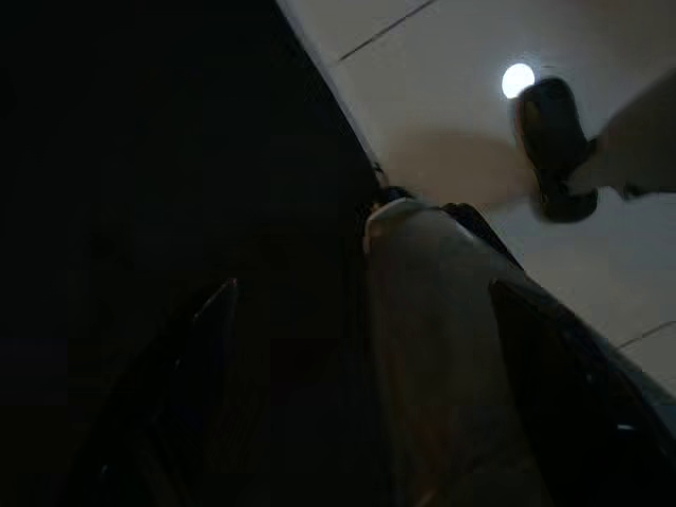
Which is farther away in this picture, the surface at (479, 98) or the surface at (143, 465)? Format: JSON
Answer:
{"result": "surface at (479, 98)"}
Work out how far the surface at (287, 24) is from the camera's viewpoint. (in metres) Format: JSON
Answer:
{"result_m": 0.531}
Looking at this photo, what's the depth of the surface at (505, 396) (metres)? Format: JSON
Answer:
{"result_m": 0.100}
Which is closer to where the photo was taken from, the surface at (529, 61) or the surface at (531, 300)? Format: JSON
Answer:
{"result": "surface at (531, 300)"}
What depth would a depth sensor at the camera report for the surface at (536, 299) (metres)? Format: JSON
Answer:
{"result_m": 0.092}
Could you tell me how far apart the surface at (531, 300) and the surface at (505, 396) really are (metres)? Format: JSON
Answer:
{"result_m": 0.025}
